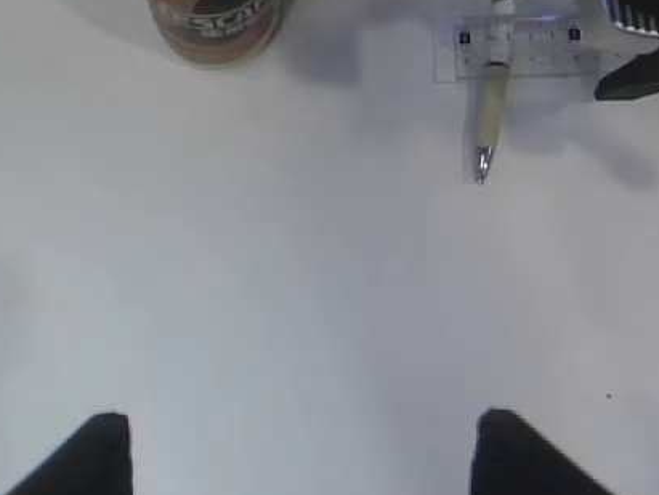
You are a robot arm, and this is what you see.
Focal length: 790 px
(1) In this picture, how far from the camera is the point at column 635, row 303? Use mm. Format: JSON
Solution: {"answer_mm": 366}
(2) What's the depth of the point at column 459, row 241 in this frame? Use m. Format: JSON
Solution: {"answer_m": 0.364}
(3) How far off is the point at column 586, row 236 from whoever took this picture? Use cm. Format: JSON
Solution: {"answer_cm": 36.8}
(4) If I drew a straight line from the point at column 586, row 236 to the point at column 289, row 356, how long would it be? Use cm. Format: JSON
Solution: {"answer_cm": 14.6}
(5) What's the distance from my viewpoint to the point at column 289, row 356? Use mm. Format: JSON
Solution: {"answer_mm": 353}
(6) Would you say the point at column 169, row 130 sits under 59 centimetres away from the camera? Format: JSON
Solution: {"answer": true}
